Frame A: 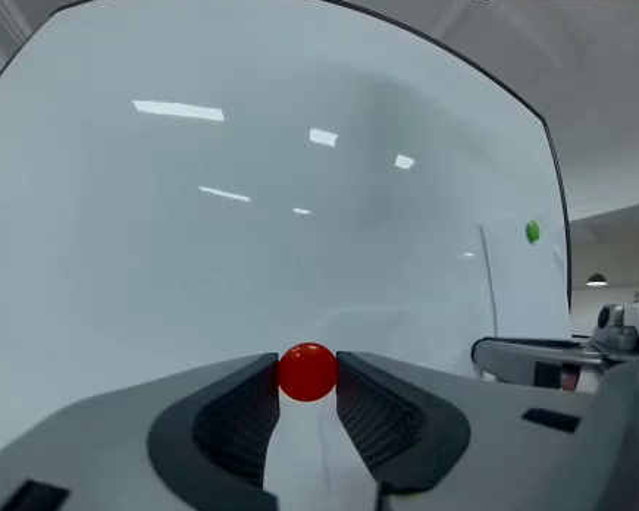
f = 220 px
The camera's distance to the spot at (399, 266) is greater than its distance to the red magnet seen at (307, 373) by 9.2 centimeters.
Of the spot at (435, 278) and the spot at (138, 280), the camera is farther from the spot at (435, 278).
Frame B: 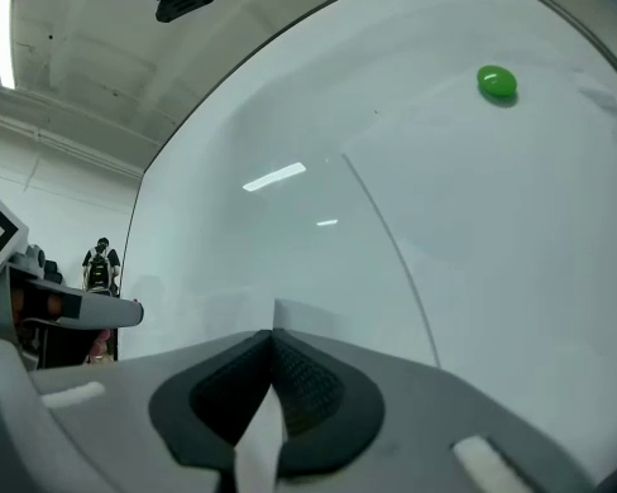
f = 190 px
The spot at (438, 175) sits 10.5 centimeters from the camera.
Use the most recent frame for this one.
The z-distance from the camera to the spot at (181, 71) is 158.2 centimeters.
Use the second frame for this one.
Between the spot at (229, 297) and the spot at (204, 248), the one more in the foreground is the spot at (229, 297).
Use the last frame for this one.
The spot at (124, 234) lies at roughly 222.8 centimeters from the camera.
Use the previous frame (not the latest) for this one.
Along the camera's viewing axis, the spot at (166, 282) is 15.6 centimeters out.
